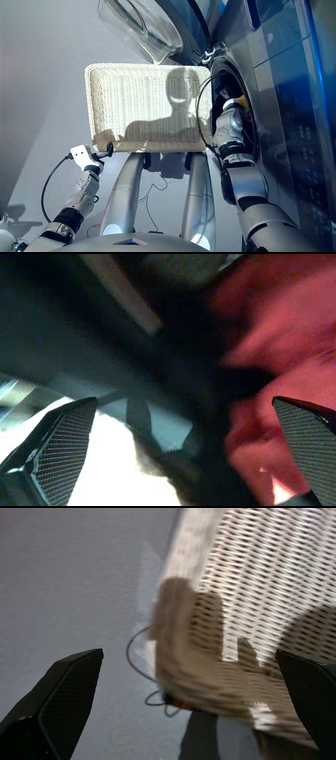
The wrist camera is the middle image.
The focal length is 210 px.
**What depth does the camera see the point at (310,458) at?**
6 cm

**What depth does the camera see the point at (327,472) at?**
6 cm

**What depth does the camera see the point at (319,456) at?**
6 cm

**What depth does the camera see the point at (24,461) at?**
4 cm

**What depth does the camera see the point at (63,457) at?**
5 cm

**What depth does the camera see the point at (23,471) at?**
4 cm

